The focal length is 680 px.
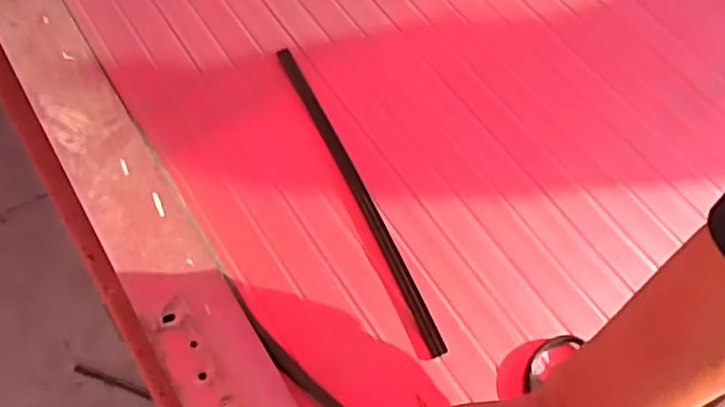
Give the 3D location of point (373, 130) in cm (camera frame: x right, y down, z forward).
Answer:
(0.9, -6.0, 56.2)

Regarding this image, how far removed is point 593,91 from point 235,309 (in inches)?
13.67

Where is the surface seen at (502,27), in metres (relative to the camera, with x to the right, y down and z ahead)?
(0.126, -0.159, 0.611)

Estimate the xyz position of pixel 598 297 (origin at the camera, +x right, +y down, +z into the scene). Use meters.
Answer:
(0.166, 0.066, 0.476)

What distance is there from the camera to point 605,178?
0.534m

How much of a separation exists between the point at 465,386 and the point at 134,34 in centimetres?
42.4

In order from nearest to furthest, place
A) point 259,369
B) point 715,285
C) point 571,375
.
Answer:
1. point 715,285
2. point 571,375
3. point 259,369

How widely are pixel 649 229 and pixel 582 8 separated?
0.749ft

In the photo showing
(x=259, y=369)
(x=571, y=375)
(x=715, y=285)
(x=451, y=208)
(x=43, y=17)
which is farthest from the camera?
(x=43, y=17)

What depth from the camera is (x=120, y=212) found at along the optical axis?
1.662 ft

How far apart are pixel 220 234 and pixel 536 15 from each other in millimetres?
345

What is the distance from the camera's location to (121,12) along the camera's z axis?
0.631m

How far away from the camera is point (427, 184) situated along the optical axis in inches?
21.11

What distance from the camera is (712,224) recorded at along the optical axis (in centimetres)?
36.1

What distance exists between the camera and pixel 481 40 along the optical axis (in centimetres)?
60.7

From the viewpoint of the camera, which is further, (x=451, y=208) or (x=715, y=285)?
(x=451, y=208)

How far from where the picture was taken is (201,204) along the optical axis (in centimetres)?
52.7

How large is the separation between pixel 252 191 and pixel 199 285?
0.313ft

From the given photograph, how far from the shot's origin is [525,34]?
0.608 meters

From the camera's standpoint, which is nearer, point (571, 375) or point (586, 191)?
point (571, 375)

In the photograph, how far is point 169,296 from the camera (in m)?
0.475

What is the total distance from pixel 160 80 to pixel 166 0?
0.328 feet
